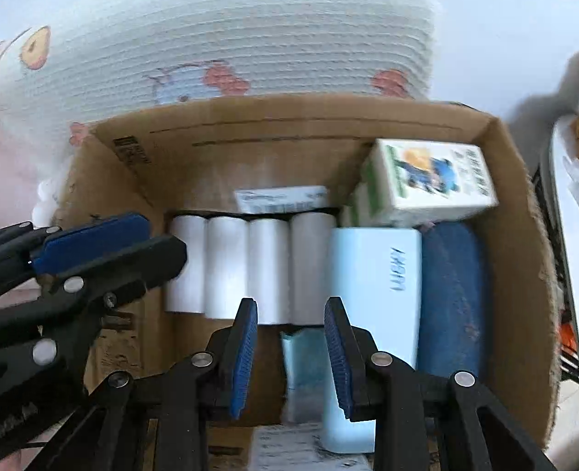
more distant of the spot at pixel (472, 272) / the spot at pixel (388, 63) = The spot at pixel (388, 63)
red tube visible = NO
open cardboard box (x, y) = (287, 128)
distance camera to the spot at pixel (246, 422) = 23.3 centimeters
